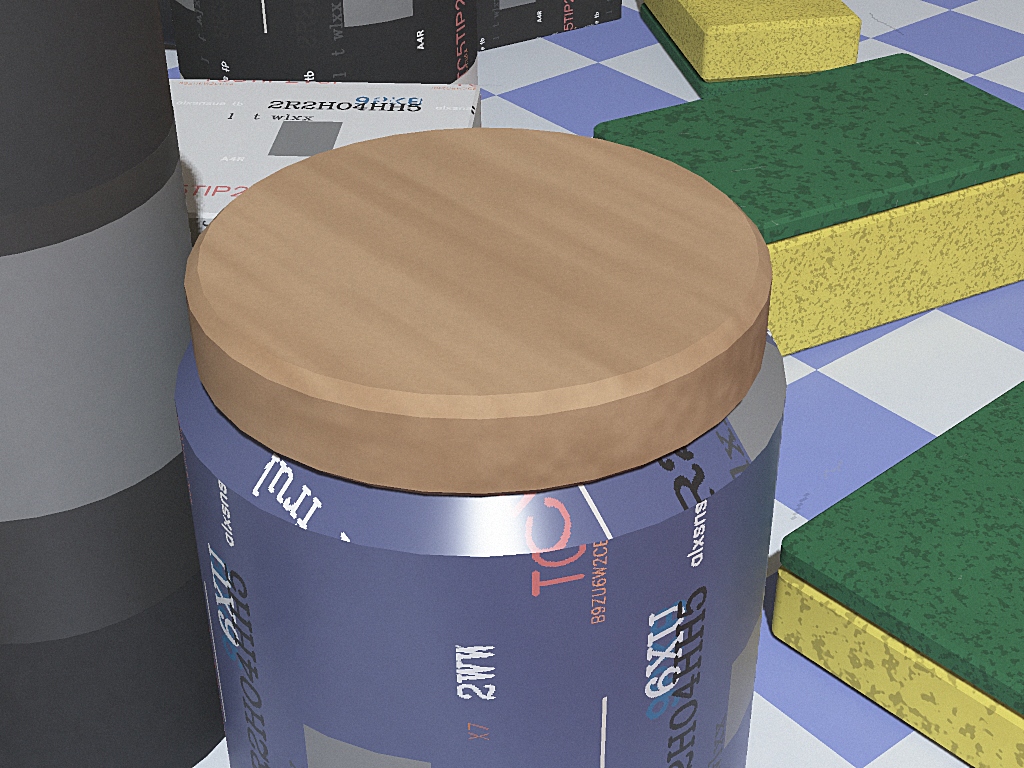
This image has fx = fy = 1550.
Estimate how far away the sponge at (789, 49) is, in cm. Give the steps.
Physical size ≈ 7.0 cm
Opposite edges: (665, 49), (857, 49)
Apparent size = 857 - 665 = 192 px
Distance = focal length × physical size / apparent size = 1550 × 7.0 / 192 = 56.5 cm
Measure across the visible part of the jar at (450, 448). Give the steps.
Physical size ≈ 8.2 cm
Opposite edges: (182, 448), (779, 448)
Apparent size = 779 - 182 = 597 px
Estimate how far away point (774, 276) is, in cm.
37.4
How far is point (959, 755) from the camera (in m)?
0.277
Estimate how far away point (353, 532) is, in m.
0.193
